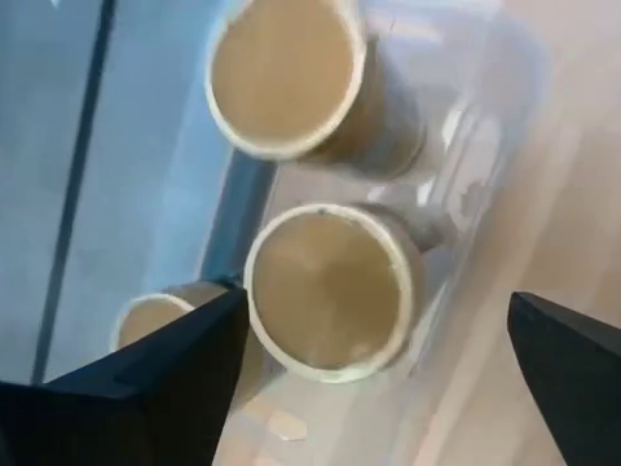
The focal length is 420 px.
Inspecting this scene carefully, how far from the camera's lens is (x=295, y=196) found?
245mm

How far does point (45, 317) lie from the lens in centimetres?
34.7

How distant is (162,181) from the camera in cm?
28.0

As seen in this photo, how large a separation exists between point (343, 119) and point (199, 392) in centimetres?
7.2

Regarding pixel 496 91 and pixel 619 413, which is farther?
pixel 496 91

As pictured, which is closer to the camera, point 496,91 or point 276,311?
point 276,311

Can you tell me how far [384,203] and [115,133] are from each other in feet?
0.648

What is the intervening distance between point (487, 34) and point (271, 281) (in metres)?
0.166

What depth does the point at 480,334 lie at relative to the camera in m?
0.208

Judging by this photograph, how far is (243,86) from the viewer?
0.116 metres

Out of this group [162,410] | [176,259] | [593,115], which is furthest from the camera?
[176,259]

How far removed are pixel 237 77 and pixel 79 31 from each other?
0.848 feet

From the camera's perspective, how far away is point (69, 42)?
12.32 inches

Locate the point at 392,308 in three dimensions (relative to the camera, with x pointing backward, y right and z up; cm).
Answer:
(-10.5, 2.1, -1.9)

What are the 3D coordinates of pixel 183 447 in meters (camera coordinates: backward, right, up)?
(-0.072, -0.022, -0.037)

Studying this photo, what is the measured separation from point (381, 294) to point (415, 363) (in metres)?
0.134

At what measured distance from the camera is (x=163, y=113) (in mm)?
277

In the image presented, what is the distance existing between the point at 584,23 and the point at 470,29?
1.93 inches

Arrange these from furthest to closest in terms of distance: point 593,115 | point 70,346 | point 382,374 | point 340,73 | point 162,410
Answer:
point 70,346, point 382,374, point 593,115, point 340,73, point 162,410

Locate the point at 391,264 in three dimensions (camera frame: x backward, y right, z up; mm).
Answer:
(-105, 20, -8)

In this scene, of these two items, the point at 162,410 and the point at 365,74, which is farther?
the point at 365,74

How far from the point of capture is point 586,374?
74 mm

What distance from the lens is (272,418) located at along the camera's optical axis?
0.262 meters
